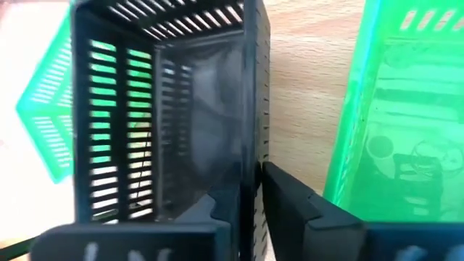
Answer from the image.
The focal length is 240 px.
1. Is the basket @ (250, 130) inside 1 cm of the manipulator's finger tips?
no
